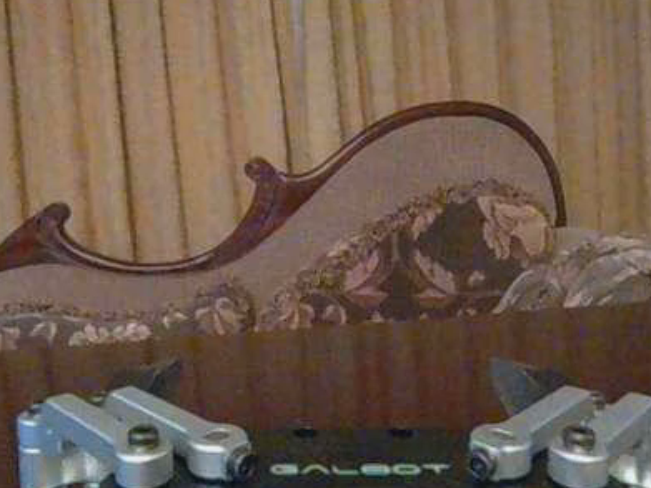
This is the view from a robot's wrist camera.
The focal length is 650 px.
Compute the depth of the spot at (407, 14) in camera coordinates. (in feet)
Approx. 7.3 feet
Compute the depth of the spot at (227, 308) in camera coordinates. (in feet)
Approx. 5.1 feet
Compute the depth of the spot at (47, 372) in camera coordinates. (in feet)
Approx. 1.7 feet
Compute the depth of the spot at (297, 258) in camera coordinates. (in feet)
Approx. 5.6 feet
Compute the depth of the spot at (581, 4) in camera coordinates. (in feet)
Approx. 7.3 feet
